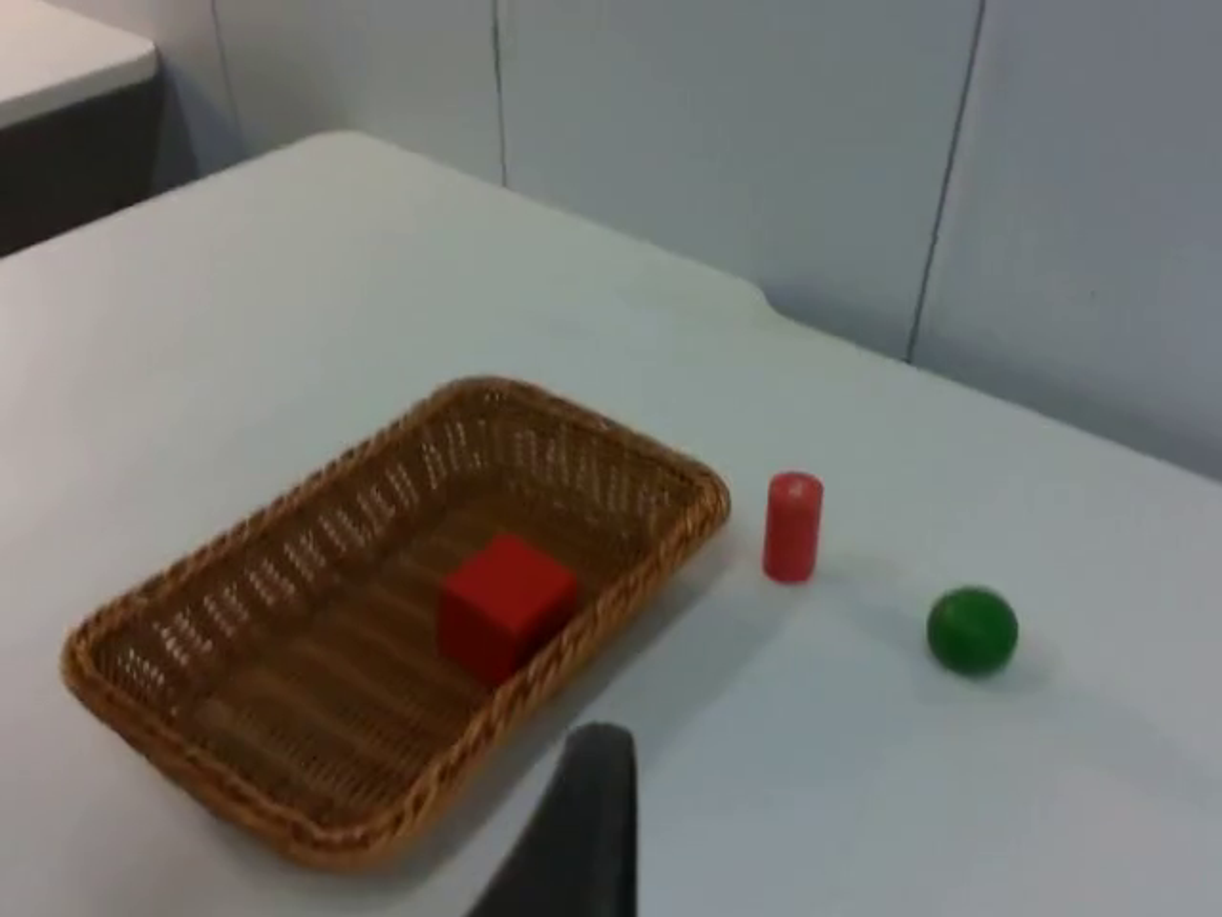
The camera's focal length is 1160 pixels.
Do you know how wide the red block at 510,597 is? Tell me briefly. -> A grasp on the red block at 510,597 requires a jaw opening of about 2.8 in.
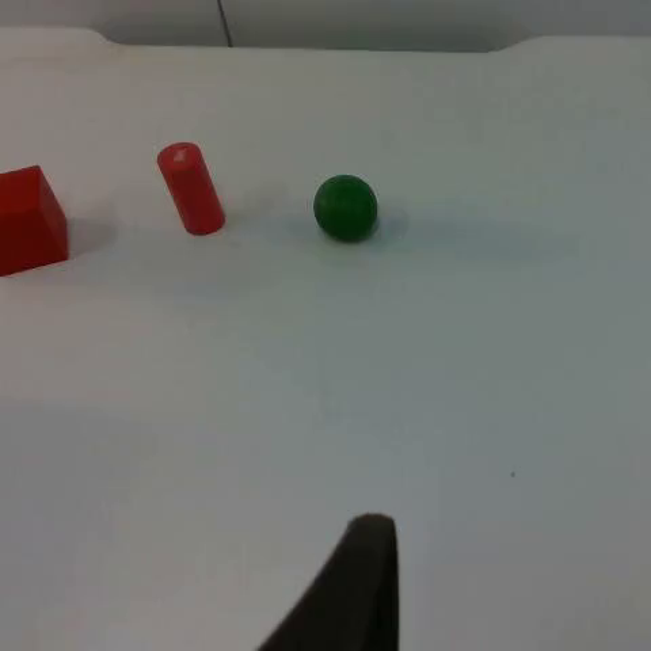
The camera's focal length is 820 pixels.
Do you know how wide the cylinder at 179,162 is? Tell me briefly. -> A grasp on the cylinder at 179,162 requires a jaw opening of about 1.1 in.
